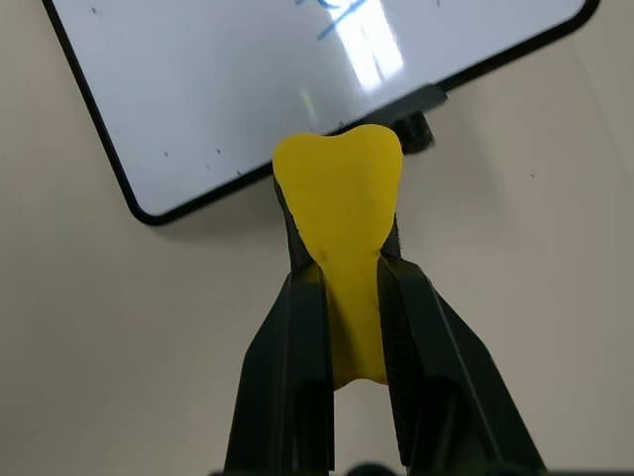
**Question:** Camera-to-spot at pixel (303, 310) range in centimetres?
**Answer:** The z-distance from the camera to the spot at pixel (303, 310) is 7.1 cm.

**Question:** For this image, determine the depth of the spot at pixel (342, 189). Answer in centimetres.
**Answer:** From where the picture was taken, the spot at pixel (342, 189) is about 9.7 cm away.

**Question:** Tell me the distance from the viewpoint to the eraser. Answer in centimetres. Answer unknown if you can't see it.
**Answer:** The image puts the eraser at a depth of 9.7 cm.

